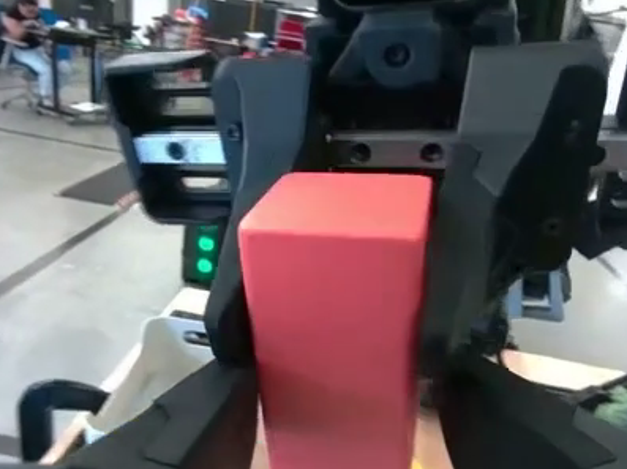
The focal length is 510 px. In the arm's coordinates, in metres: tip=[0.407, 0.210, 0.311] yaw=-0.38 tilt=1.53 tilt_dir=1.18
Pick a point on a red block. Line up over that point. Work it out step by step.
Red block: at (330, 327)
Going straight down, the gripper lands at: (357, 367)
Error right in the picture ≈ -0.008 m
Error up in the picture ≈ -0.014 m (measured in the arm's xy plane; from this camera angle, the point appears above the landing spot)
Picture right, in the arm's axes = (cos(yaw), sin(yaw)) = (cos(-0.38), sin(-0.38)) = (0.929, -0.371)
Picture up, in the arm's axes = (-sin(yaw), cos(yaw)) = (0.371, 0.929)
Move = error right × picture right + error up × picture up = -0.008 × (0.929, -0.371) + (-0.014) × (0.371, 0.929) = (-0.013, -0.010) m
Target = tip + move = (0.407, 0.210) + (-0.013, -0.010) = (0.394, 0.200) m
Distance to move = √((-0.013)² + (-0.010)²) = 0.016 m
Lined up to begin with (within 0.02 m)? 0.016 < 0.02, so yes
